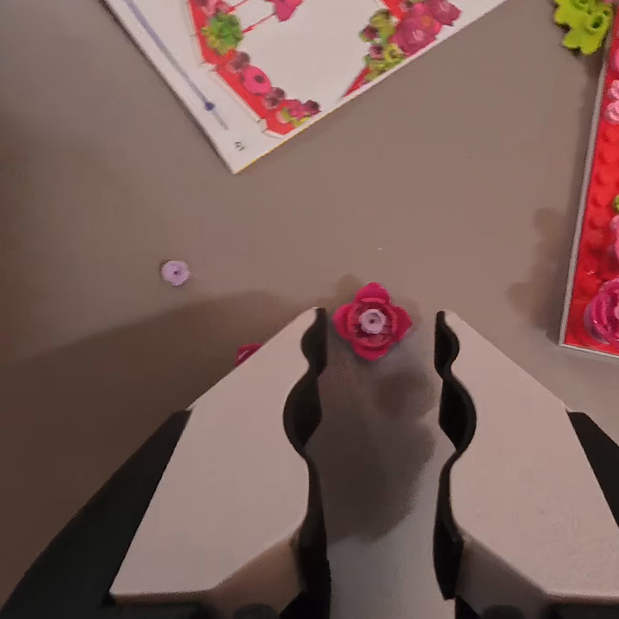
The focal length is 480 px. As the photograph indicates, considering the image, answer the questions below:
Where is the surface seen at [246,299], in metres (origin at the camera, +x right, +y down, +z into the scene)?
(-0.018, -0.002, 0.164)

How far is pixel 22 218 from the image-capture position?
0.172m

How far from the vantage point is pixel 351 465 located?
152mm

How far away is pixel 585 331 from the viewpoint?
0.145m

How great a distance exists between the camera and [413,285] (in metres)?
0.163

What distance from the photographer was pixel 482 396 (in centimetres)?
9.3

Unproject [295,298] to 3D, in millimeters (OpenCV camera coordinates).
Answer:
(-3, -2, 164)

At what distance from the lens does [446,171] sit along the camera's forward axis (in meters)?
0.170

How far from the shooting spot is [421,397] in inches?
6.12

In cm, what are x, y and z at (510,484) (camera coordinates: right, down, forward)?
(3.3, 2.9, 7.1)

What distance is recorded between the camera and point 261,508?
0.074 m

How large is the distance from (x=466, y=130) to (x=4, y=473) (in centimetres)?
18.7

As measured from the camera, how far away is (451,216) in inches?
6.57
